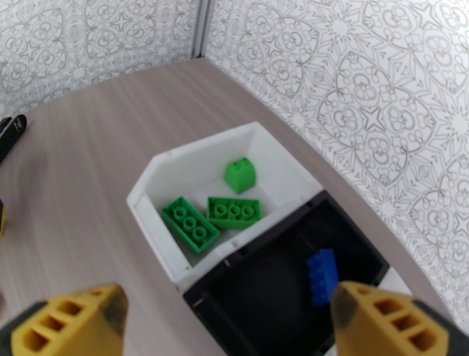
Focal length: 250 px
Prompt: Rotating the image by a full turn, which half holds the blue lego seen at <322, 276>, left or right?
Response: right

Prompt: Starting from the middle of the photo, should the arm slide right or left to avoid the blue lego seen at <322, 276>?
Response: left

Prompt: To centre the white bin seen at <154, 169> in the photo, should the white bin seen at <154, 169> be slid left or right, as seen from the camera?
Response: right

